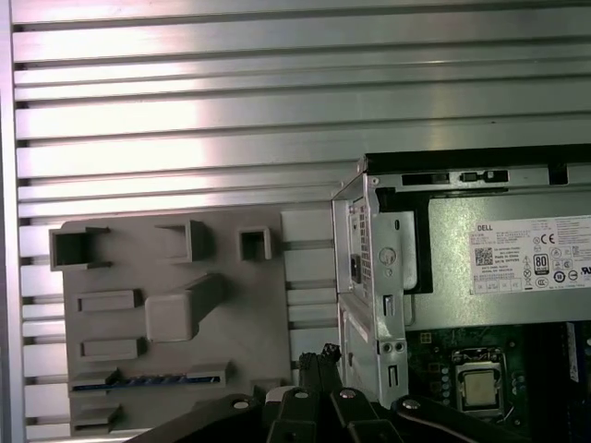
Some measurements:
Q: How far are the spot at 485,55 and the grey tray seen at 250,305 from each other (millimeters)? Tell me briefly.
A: Roughly 352 millimeters.
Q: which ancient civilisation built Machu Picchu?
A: the Inca
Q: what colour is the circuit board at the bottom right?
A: dark green
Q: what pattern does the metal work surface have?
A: parallel horizontal grooves
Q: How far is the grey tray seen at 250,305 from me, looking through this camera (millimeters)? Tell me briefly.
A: Maybe 361 millimeters.
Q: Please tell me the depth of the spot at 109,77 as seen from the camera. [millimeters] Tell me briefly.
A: The spot at 109,77 sits about 372 millimeters away.
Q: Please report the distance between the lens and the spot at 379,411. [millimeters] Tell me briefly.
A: Maybe 110 millimeters.
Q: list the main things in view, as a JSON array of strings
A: ["grooved metal surface", "grey fixture plate", "open computer case", "power supply", "circuit board", "CPU", "black gripper"]
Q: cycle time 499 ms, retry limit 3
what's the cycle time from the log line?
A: 499 ms
